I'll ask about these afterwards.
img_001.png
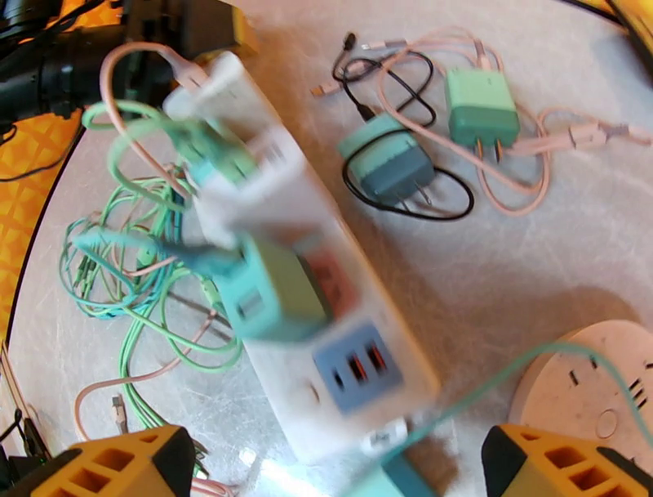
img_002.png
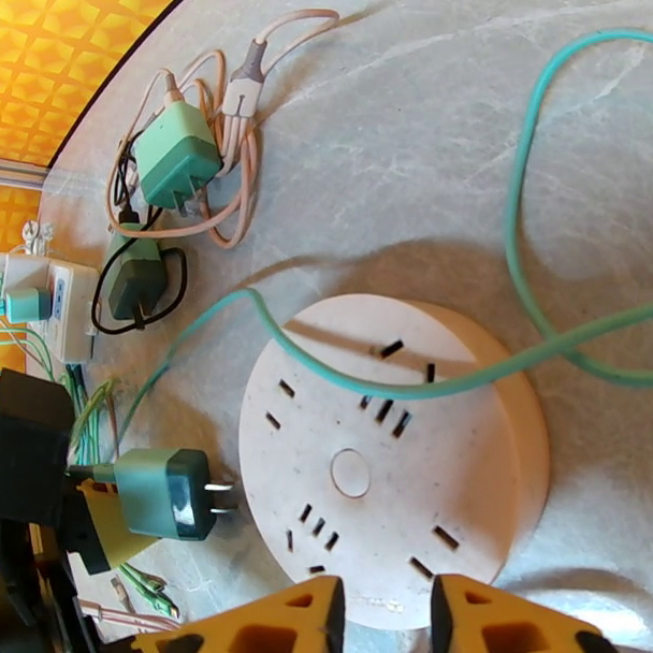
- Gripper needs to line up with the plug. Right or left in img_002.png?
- left
